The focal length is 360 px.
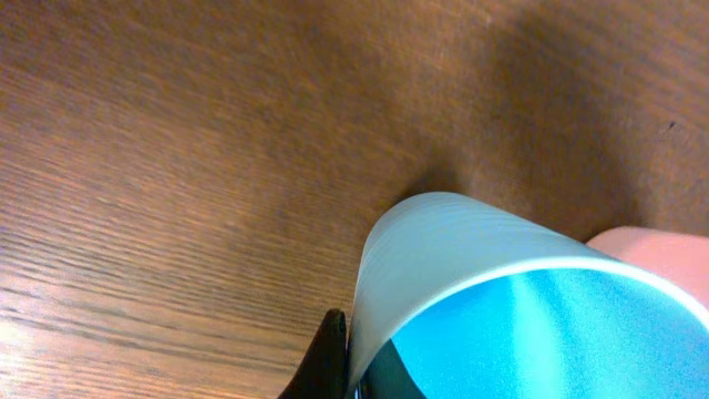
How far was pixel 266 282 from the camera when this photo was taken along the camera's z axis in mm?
150

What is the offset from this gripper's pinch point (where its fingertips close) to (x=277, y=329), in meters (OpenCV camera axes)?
(-0.033, 0.022, 0.060)

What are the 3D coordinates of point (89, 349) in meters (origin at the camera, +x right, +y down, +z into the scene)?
(-0.108, 0.060, 0.144)

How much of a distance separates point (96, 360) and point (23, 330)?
0.093 feet

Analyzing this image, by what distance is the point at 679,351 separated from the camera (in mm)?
89

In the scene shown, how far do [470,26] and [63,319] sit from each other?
0.199m

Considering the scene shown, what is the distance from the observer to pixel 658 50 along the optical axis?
0.159 meters

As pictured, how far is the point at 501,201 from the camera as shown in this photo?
6.32 inches

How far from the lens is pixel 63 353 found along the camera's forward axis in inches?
5.60

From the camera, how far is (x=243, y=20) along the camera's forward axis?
5.13 inches

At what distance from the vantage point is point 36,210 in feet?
0.430

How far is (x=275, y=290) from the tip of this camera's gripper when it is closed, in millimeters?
65

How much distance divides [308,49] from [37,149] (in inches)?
4.10

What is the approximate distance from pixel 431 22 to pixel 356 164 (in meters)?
0.063

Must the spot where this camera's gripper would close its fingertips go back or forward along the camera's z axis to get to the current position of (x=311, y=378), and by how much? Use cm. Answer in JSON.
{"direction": "back", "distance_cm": 3.5}

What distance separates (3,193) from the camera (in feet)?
0.421

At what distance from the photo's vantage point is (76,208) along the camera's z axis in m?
0.133

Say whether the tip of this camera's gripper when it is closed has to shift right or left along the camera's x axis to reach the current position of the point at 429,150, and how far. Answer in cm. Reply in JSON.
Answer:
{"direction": "right", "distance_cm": 3.1}

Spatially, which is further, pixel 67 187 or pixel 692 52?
pixel 692 52

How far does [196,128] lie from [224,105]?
0.013m

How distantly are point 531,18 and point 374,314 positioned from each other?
138 millimetres

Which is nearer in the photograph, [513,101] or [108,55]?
[108,55]

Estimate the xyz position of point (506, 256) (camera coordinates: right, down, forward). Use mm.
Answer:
(31, 12, 75)

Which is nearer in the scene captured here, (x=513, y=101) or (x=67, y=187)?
(x=67, y=187)

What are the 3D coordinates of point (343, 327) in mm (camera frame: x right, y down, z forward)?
(-3, 29, 82)
